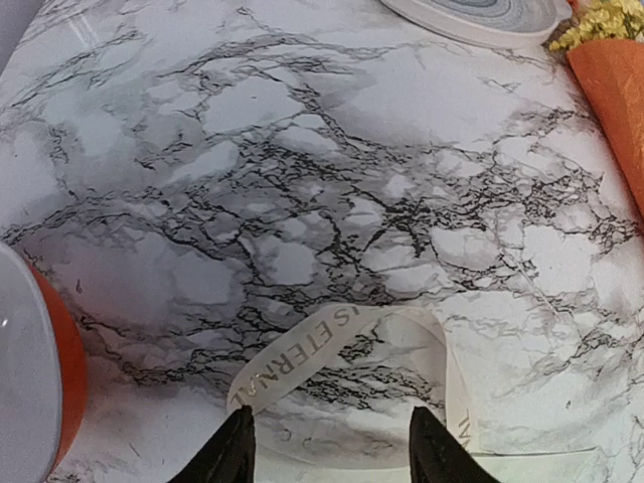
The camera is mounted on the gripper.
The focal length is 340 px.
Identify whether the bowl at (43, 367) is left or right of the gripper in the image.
Left.
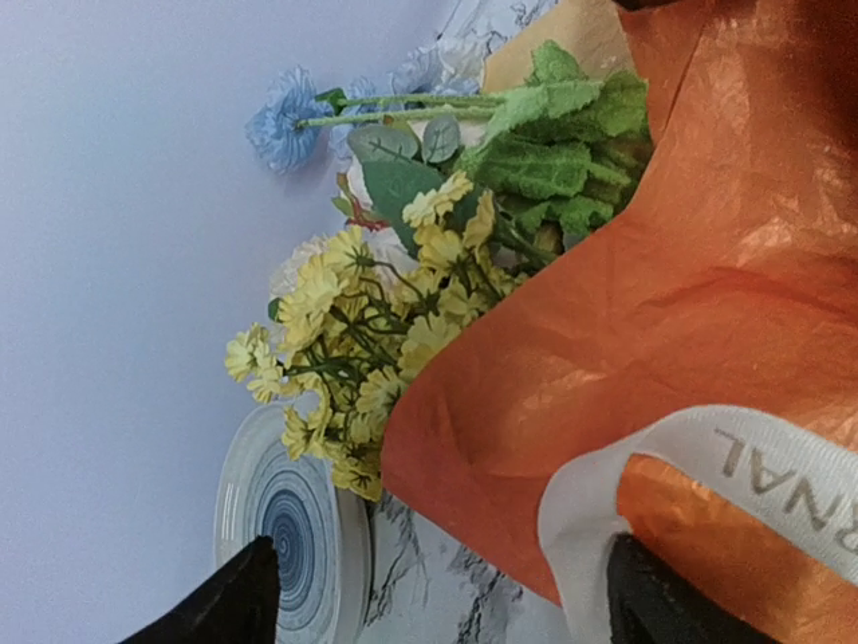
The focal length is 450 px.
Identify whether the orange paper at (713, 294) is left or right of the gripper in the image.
Right.
